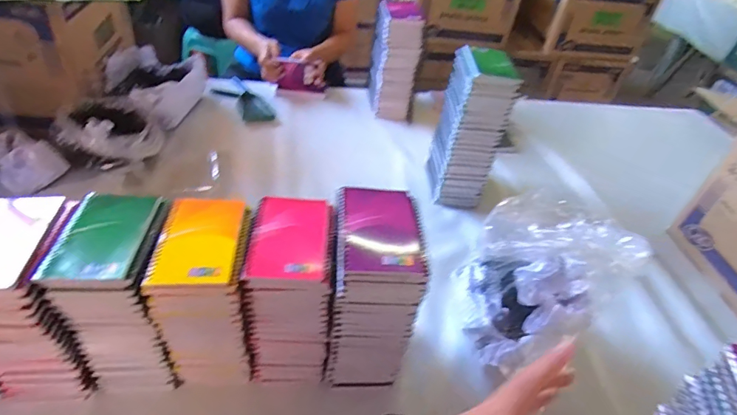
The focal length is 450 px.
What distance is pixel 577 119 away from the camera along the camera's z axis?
128.5 centimetres

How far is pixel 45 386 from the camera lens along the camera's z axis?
525 millimetres

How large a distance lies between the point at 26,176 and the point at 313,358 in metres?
0.608

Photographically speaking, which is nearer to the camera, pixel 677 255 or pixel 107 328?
pixel 107 328

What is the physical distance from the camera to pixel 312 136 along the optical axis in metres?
1.017

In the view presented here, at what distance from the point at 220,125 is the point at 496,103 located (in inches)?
24.10

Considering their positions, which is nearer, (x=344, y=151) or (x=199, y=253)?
(x=199, y=253)

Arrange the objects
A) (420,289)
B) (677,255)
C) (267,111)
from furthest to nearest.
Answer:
(267,111)
(677,255)
(420,289)

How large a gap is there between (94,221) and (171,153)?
41.0cm

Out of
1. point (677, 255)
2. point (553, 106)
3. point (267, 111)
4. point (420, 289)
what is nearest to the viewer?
point (420, 289)

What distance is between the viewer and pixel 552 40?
5.574 ft

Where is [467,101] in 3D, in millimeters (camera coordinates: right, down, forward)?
(172, -183, 771)

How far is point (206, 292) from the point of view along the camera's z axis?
0.440m

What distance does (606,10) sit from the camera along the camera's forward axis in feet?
5.342

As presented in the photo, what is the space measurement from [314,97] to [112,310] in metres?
0.803

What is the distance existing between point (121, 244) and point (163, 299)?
0.455 ft

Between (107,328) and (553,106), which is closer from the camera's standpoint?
(107,328)

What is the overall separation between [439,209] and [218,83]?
0.666 meters

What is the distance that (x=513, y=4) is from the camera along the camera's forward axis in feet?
5.264

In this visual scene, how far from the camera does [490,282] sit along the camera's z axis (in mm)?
616

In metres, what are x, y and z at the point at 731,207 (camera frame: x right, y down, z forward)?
(0.626, -0.001, 0.769)

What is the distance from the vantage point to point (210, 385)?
57.7 cm

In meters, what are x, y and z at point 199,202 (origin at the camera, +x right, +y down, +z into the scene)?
(-0.198, -0.006, 0.524)
